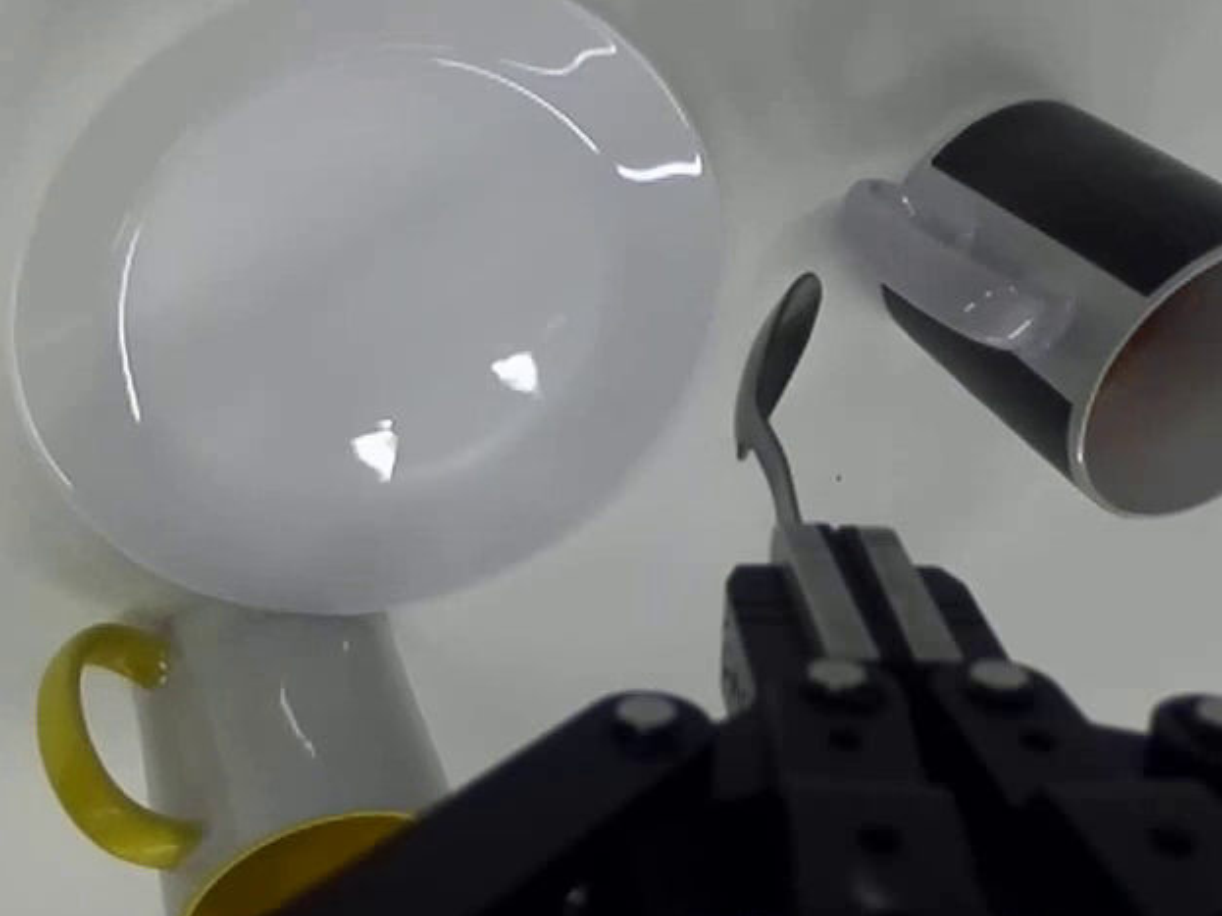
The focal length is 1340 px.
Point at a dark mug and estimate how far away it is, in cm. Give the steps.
Location: (1095, 285)
Endpoints: (990, 408), (1195, 168)
Span in the image = sqrt((1195 - 990)^2 + (408 - 168)^2) = 316 px
Physical span ≈ 8.2 cm
Distance = focal length * physical span / span in the image = 1340 * 8.2 / 316 = 34.8 cm
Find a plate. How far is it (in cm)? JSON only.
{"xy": [357, 316], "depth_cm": 36.4}
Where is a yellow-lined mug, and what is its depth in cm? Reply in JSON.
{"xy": [289, 726], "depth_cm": 36.1}
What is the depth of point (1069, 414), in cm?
34.5
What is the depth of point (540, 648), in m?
0.46
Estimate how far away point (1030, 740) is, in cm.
11.9
